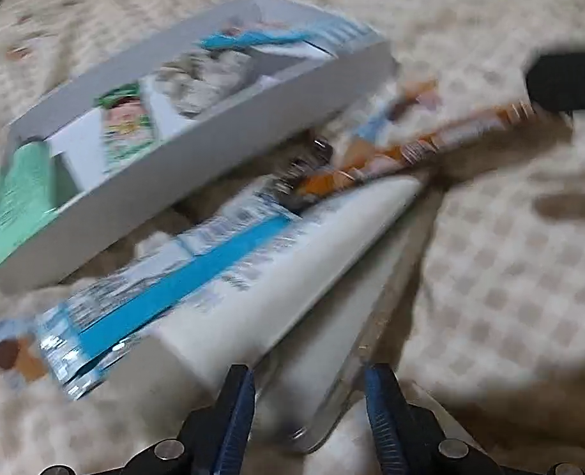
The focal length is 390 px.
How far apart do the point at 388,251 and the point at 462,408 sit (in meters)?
0.073

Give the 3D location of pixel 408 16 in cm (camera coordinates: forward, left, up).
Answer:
(24.1, -8.0, 16.1)

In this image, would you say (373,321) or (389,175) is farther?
(389,175)

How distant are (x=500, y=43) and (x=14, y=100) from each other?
405 millimetres

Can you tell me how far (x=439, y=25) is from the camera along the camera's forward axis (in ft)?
0.727

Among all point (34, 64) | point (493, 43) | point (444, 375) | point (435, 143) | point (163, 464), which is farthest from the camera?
point (34, 64)

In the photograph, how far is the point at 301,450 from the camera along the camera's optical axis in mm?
121

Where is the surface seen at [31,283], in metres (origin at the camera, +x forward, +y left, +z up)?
(0.176, 0.140, -0.021)

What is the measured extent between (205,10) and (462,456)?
14.68 inches

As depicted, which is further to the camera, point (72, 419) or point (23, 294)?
point (23, 294)

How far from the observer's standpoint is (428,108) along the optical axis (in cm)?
20.6

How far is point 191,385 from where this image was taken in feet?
0.389

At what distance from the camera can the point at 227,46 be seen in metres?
0.268

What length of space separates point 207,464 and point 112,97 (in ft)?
1.064

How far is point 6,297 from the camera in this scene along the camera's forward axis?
17.3 centimetres

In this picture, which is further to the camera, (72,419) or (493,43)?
(493,43)

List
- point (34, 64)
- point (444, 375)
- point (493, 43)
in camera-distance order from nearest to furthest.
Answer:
1. point (444, 375)
2. point (493, 43)
3. point (34, 64)

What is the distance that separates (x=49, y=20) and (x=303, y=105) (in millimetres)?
568

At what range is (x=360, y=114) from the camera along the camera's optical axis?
23.2cm

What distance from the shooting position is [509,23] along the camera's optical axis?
19.1 centimetres

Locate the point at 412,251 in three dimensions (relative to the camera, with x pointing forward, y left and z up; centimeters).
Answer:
(16.6, -5.2, -0.6)

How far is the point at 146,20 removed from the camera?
35.2 centimetres

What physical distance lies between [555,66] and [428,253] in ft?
0.338
